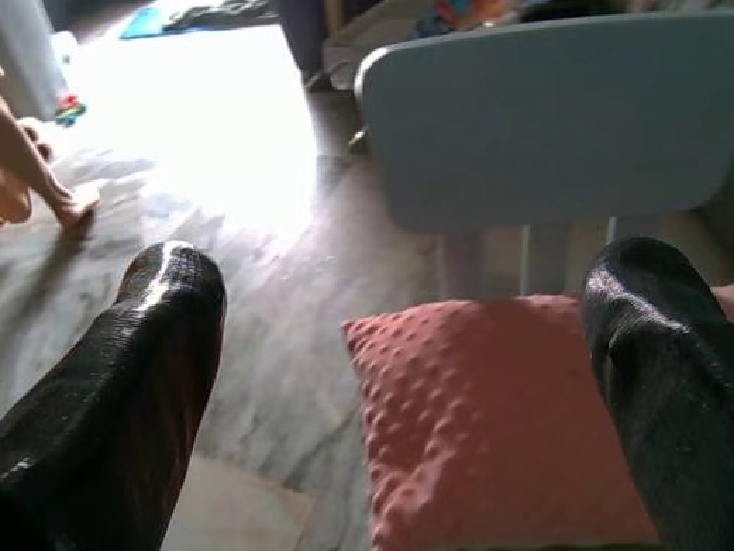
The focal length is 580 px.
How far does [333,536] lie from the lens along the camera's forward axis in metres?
0.867

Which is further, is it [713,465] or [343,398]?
[343,398]

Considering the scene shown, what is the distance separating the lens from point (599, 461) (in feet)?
1.503

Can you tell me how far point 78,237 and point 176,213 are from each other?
0.246 meters

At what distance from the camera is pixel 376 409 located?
0.527 metres

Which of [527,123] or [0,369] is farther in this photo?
[0,369]

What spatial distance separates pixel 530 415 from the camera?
48.0cm

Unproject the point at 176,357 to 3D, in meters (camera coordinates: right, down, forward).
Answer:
(-0.027, 0.011, 0.080)

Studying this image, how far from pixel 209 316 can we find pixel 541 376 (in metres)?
0.451

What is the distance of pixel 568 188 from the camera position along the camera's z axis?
57.5 centimetres

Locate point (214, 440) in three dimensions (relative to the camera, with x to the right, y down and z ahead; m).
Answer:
(-0.262, 0.283, 0.990)

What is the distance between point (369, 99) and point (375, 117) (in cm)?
1.7

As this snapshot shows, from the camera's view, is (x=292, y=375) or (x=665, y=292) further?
(x=292, y=375)

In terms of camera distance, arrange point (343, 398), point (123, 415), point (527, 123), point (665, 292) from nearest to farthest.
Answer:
point (123, 415) → point (665, 292) → point (527, 123) → point (343, 398)

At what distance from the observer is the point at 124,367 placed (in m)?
0.068

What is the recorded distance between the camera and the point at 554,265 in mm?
634

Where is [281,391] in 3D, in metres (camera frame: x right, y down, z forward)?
(-0.156, 0.210, 1.048)

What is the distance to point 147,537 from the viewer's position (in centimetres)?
7.3

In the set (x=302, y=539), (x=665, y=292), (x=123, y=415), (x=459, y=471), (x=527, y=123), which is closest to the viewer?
(x=123, y=415)

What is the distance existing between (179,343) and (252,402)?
0.996 m

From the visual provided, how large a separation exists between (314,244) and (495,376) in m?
0.862

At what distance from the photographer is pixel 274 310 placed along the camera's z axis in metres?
1.186

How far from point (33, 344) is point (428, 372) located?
1001mm
